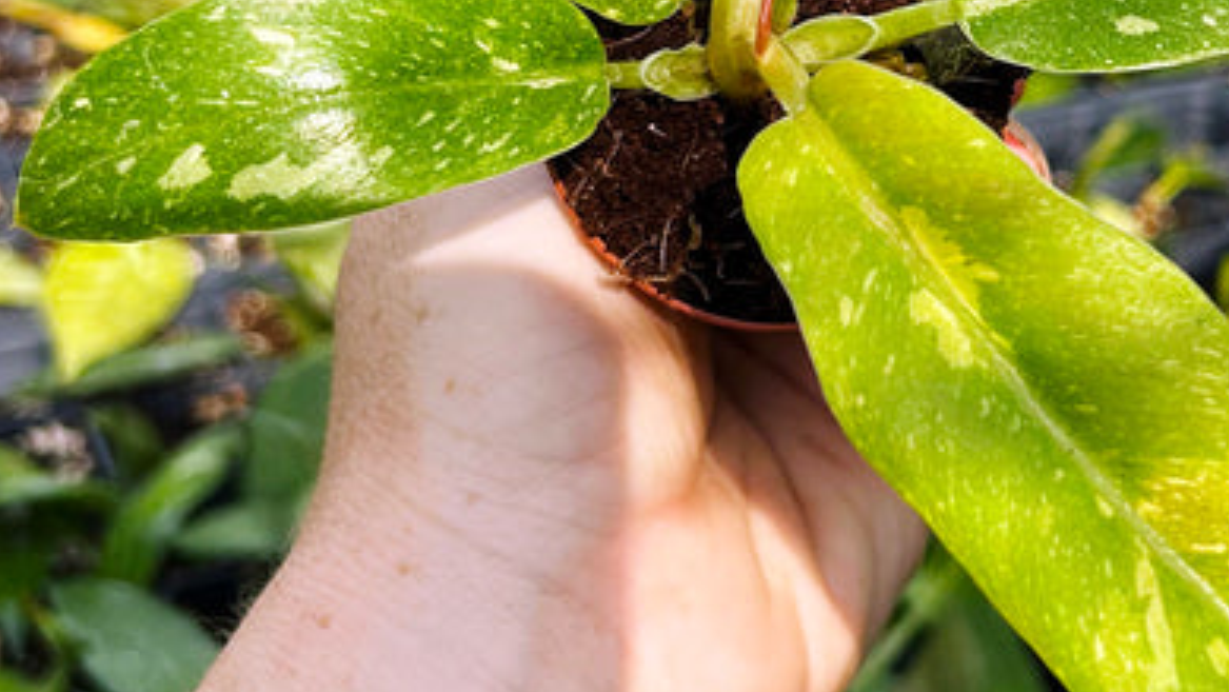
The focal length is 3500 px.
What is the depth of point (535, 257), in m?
0.558
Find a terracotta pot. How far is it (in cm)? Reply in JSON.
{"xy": [709, 314], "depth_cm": 55.8}
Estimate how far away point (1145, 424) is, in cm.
43.9
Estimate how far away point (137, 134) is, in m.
0.460
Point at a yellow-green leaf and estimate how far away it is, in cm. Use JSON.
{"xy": [1183, 551], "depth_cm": 42.5}
